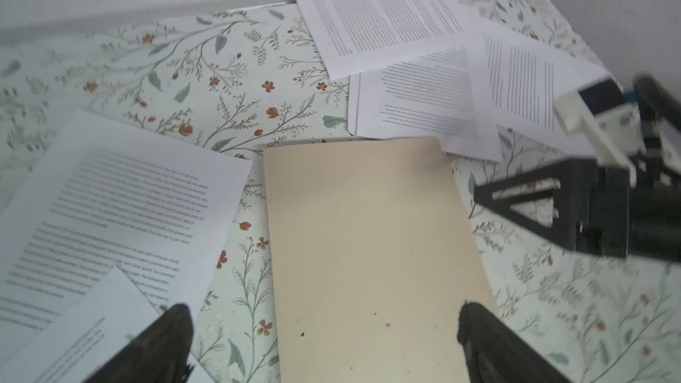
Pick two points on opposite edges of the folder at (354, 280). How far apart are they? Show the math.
Real size ≈ 24.3 cm
Edge pixels: (273, 287), (485, 271)
Size in the image = √((485 - 273)² + (287 - 271)²) = 213 px
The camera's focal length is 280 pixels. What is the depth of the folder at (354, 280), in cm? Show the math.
Depth = focal length × real size / size in the image = 280 × 24.3 / 213 = 31.9 cm
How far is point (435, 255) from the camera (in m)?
0.329
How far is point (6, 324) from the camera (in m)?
0.245
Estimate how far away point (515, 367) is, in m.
0.068
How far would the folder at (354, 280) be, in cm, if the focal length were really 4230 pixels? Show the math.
Depth = focal length × real size / size in the image = 4230 × 24.3 / 213 = 482.6 cm
